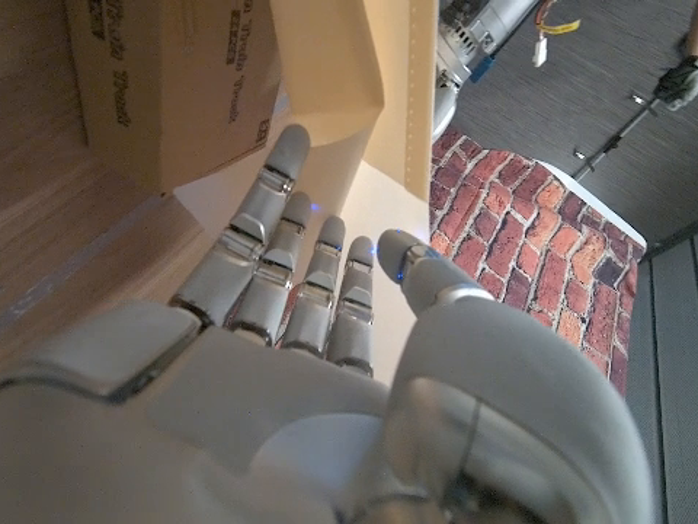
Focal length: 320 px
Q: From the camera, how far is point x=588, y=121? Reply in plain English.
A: 67.0 inches, roughly.
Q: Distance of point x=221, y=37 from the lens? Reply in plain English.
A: It's 8.3 inches away.
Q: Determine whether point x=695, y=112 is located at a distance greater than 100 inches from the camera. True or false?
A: false
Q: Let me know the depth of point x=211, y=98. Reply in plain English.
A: 9.1 inches or so.
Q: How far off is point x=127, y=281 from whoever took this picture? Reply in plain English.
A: Approximately 13.9 inches.
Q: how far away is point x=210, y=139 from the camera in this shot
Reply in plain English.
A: Depth: 9.9 inches.
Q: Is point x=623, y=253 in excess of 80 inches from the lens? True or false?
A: false
